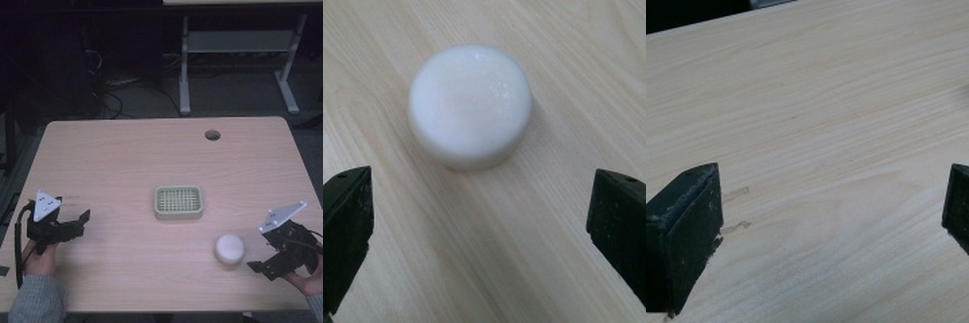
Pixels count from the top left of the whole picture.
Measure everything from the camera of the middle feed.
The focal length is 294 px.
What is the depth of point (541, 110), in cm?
18.4
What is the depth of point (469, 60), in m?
0.151
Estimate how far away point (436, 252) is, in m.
0.167
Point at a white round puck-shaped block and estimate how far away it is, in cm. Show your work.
Position in the image: (470, 104)
Endpoints: (426, 61), (512, 148)
Size in pixels = sqrt((512 - 426)**2 + (148 - 61)**2) = 122 px
True size ~ 6.3 cm
Distance = focal length * true size / size in pixels = 294 * 6.3 / 122 = 15.2 cm
